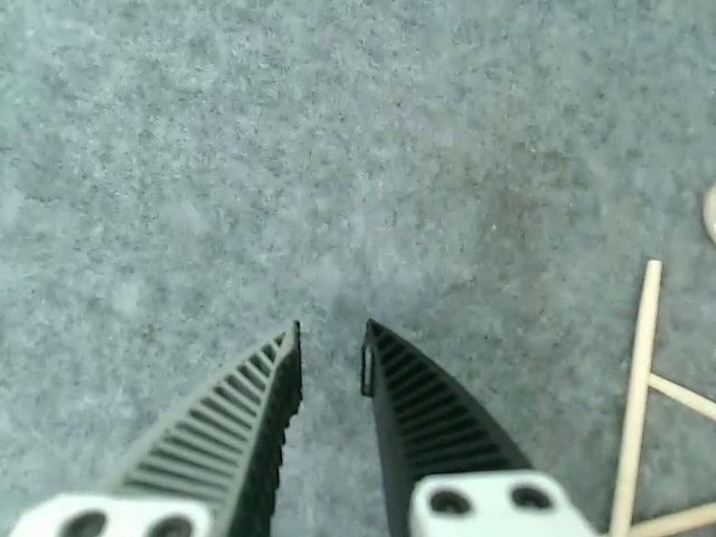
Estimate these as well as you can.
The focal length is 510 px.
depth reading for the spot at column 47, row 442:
15.5 centimeters
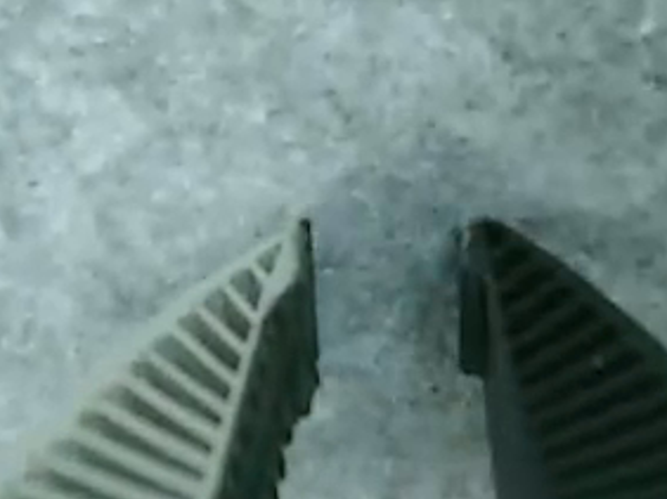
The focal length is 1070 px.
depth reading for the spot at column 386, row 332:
14.9 centimeters
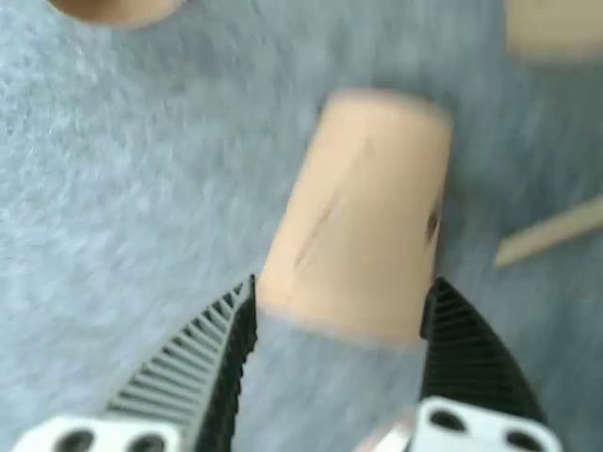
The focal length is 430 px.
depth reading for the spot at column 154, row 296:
21.3 centimeters
